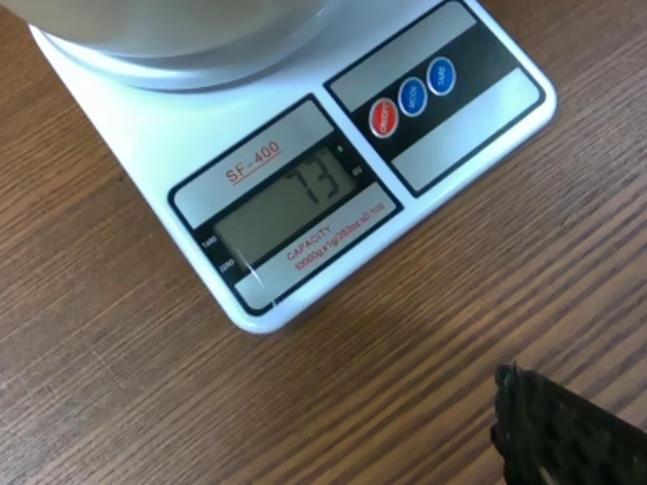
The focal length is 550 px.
To touch the white bowl at 173,10, the robot must shift its gripper 0.021 meters to the left, 0.054 meters up and 0.081 meters forward.
The side-to-side move that centers the gripper on the scale at 291,161 is 0.015 meters to the right.
The camera sees the scale at 291,161 at a depth of 0.201 meters.
